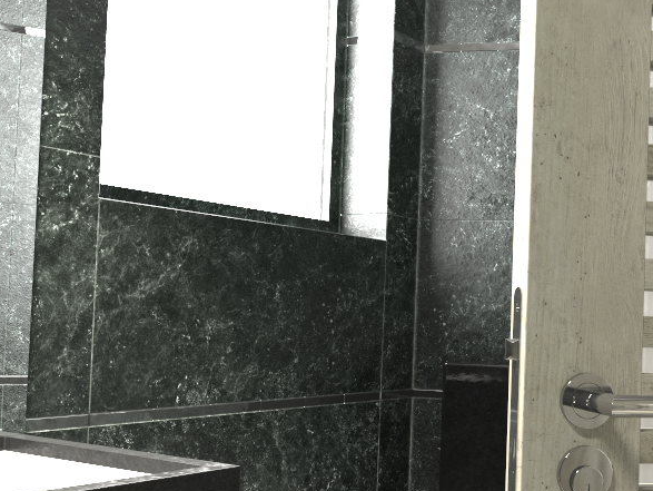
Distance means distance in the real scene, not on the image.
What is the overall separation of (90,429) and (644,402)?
1.48m

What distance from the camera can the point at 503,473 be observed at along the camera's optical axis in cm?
276

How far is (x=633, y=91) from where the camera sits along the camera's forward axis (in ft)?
3.53

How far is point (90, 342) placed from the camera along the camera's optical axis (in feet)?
7.15

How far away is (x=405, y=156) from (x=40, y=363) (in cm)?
142

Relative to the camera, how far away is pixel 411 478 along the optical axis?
10.2 ft

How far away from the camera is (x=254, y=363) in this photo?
256cm

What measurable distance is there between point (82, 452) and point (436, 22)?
1.93 m

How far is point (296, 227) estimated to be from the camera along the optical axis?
2.70m

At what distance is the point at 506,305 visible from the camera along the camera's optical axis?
9.95 ft

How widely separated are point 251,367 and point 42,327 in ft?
2.04

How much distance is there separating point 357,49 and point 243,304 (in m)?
1.04

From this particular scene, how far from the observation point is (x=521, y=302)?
1.06 m

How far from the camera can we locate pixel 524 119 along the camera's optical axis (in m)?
1.08

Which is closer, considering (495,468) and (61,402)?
(61,402)

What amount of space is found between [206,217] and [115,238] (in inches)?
10.9

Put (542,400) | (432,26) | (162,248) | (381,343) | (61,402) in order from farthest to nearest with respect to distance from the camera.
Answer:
(432,26)
(381,343)
(162,248)
(61,402)
(542,400)

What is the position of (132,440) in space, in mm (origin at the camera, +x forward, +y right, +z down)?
(2260, -429, 440)

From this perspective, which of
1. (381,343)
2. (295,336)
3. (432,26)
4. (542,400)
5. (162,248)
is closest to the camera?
(542,400)

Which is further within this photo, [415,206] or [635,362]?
[415,206]

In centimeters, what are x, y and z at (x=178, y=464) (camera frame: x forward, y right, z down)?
(167, -24, 37)

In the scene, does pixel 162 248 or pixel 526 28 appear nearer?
pixel 526 28

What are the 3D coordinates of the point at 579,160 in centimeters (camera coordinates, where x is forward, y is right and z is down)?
(106, 28, -10)
